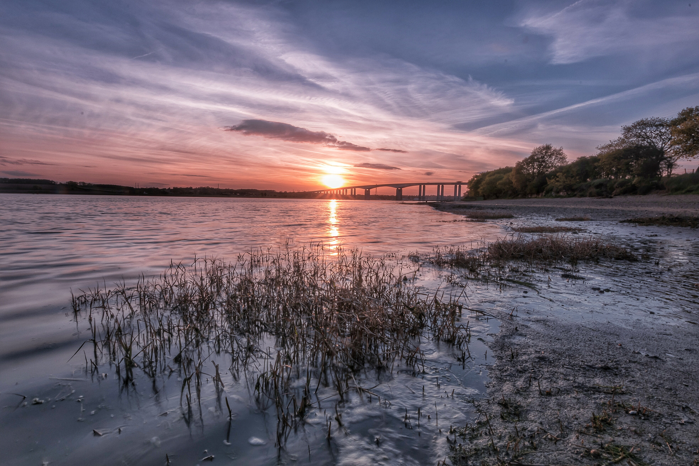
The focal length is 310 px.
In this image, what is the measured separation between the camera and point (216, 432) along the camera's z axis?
3.03 metres

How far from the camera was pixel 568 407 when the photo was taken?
3166 mm

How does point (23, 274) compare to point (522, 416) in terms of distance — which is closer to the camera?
point (522, 416)

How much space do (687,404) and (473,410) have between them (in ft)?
6.81

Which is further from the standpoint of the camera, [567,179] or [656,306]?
[567,179]

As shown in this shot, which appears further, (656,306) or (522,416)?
(656,306)

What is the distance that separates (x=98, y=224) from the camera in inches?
970

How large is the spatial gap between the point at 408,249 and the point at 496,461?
39.0 ft

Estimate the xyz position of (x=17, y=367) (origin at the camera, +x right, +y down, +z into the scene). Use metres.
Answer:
(-4.54, 1.84, 4.28)

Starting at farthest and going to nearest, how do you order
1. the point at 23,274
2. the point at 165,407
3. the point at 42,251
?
the point at 42,251 → the point at 23,274 → the point at 165,407

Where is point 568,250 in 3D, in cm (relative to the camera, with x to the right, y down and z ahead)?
(797, 63, 1140)

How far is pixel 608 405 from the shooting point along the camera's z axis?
3.15 metres

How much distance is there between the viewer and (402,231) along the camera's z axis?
23.4 metres

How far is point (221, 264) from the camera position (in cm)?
1026

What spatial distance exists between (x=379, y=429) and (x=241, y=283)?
4.72m

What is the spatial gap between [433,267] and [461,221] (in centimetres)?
2313

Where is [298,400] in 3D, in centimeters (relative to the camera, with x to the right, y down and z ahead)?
(-56, 185, 347)

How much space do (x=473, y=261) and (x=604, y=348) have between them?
582 centimetres

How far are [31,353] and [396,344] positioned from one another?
5410 mm

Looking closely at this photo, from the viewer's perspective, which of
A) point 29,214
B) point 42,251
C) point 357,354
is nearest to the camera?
point 357,354

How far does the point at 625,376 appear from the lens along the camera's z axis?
12.2 ft

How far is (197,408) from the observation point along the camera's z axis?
3361mm

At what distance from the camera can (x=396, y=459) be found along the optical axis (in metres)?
2.72
